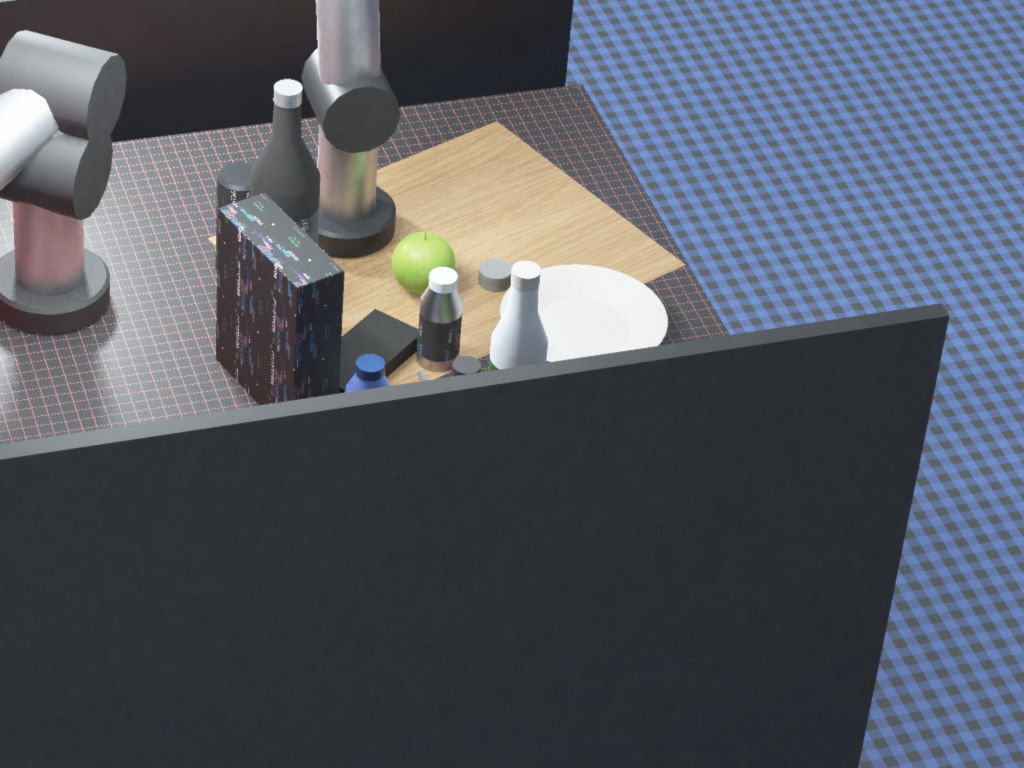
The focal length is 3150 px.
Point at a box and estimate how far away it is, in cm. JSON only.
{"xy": [276, 305], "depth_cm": 329.6}
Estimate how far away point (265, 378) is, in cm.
337.7
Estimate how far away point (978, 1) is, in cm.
531.6
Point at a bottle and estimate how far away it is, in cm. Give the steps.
Location: (439, 322)
Endpoints: (419, 318), (461, 321)
Span in the image = √((461 - 419)² + (321 - 318)²) = 42 px
Physical span ≈ 4.6 cm
Depth = focal length × physical span / span in the image = 3150 × 4.6 / 42 = 345.0 cm
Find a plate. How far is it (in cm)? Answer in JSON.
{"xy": [596, 312], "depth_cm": 357.5}
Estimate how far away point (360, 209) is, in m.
3.613
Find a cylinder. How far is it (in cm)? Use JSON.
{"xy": [495, 274], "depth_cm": 359.0}
